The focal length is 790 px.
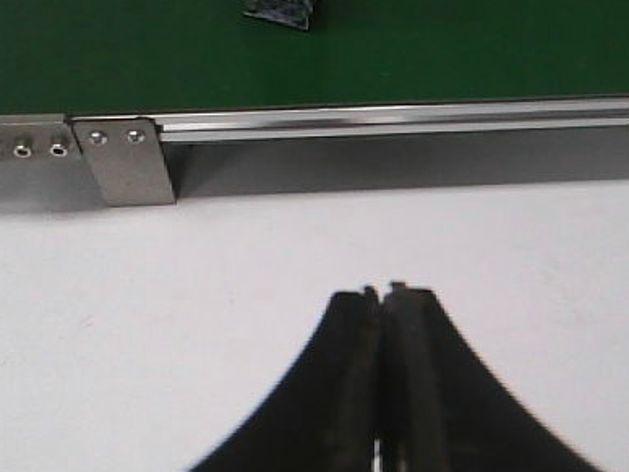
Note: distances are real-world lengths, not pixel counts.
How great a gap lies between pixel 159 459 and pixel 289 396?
0.271 m

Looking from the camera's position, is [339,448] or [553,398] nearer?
[339,448]

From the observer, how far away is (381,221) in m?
0.394

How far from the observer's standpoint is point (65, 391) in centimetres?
35.7

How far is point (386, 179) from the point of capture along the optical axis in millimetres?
406

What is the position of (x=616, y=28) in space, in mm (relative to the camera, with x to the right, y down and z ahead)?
(144, -98, 362)

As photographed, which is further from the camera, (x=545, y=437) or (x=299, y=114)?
(x=299, y=114)

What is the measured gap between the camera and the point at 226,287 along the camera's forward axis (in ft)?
1.243

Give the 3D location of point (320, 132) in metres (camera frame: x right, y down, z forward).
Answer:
(0.002, -0.046, 0.353)

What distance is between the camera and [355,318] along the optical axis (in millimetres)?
111

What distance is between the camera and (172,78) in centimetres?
35.1

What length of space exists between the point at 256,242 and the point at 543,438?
12.45 inches

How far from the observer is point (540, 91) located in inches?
13.56

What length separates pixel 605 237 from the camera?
1.270 feet

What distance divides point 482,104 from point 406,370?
26.6 centimetres

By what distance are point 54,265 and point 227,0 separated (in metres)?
0.148

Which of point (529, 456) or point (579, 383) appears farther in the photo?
point (579, 383)

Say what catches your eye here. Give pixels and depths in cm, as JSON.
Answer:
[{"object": "green belt", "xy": [509, 2], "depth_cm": 37.1}]
